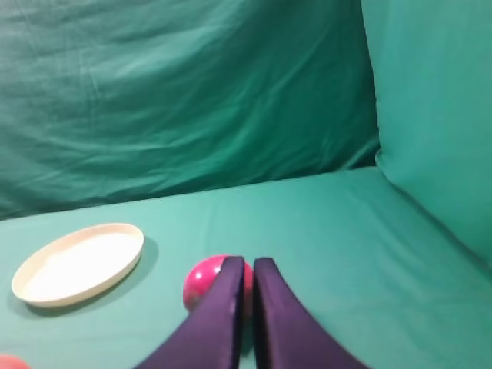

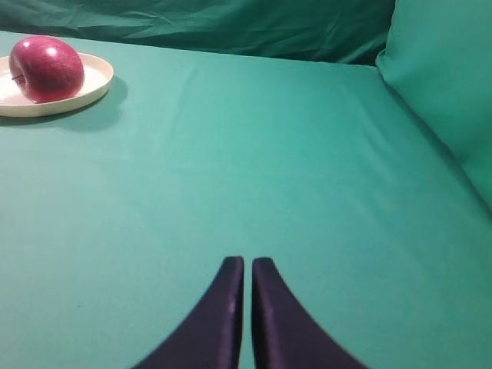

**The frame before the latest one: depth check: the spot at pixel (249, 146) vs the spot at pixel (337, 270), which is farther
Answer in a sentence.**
Of the spot at pixel (249, 146) and the spot at pixel (337, 270), the one with the larger depth is the spot at pixel (249, 146).

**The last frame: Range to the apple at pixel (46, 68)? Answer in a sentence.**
The depth of the apple at pixel (46, 68) is 417 millimetres.

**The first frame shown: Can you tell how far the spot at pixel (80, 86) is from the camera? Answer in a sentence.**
Judging by eye, the spot at pixel (80, 86) is 625 millimetres from the camera.

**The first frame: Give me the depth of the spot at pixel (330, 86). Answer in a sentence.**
The range from the camera to the spot at pixel (330, 86) is 625 millimetres.

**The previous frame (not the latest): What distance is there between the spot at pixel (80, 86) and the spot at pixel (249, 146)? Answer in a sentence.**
A string stretched from the spot at pixel (80, 86) to the spot at pixel (249, 146) would measure 295 millimetres.

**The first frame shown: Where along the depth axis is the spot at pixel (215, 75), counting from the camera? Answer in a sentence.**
The photo places the spot at pixel (215, 75) at a depth of 616 millimetres.

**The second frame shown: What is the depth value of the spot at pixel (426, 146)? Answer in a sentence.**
From where the picture was taken, the spot at pixel (426, 146) is about 445 millimetres away.

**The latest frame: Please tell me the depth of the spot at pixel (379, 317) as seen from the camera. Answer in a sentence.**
The camera sees the spot at pixel (379, 317) at a depth of 255 millimetres.

